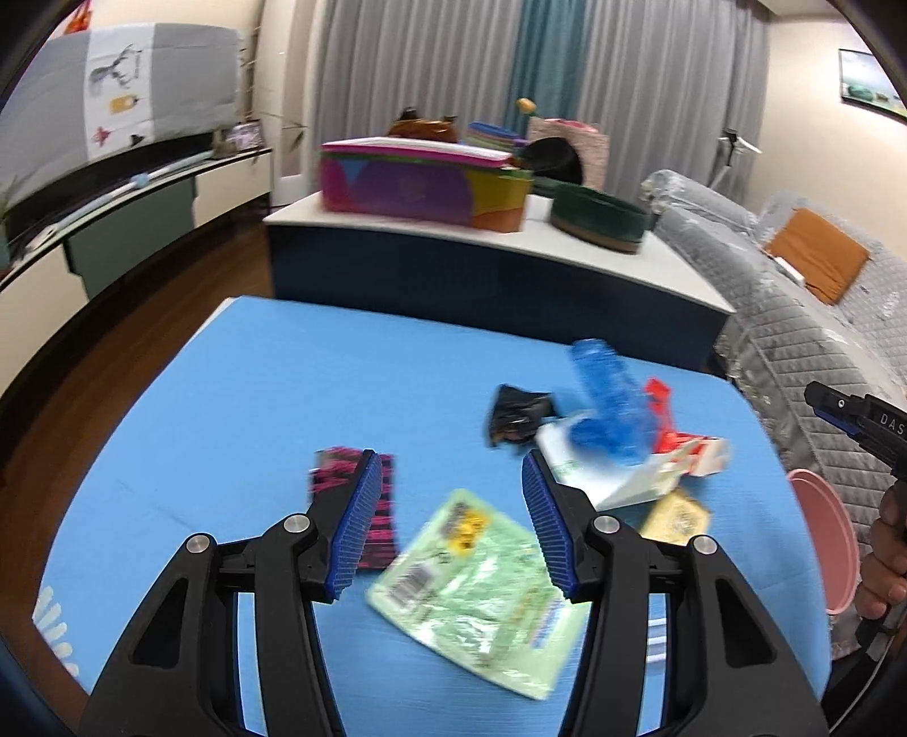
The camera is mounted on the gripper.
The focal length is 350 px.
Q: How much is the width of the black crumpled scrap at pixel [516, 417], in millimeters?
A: The black crumpled scrap at pixel [516, 417]: about 45 millimeters.
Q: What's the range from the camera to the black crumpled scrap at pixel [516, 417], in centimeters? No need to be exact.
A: Approximately 27 centimeters.
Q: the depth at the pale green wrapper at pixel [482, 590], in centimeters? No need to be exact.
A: 18 centimeters or so.
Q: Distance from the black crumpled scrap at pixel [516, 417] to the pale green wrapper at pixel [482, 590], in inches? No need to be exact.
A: 5 inches or so.
